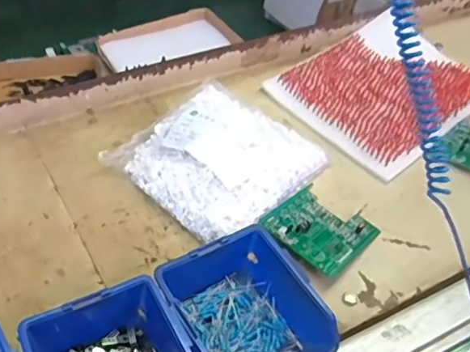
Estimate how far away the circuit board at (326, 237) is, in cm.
59.4
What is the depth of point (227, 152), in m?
0.621
